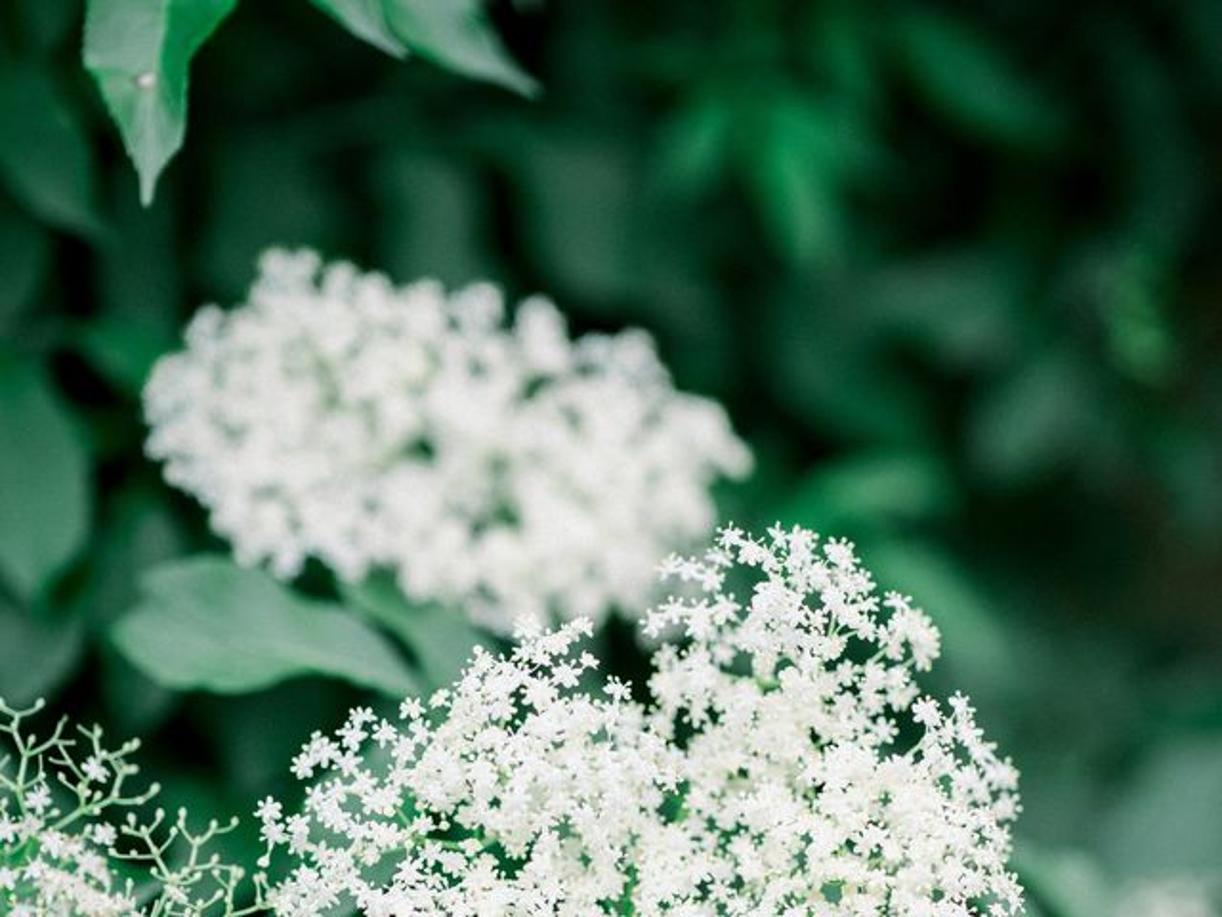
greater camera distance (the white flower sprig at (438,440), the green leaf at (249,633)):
the white flower sprig
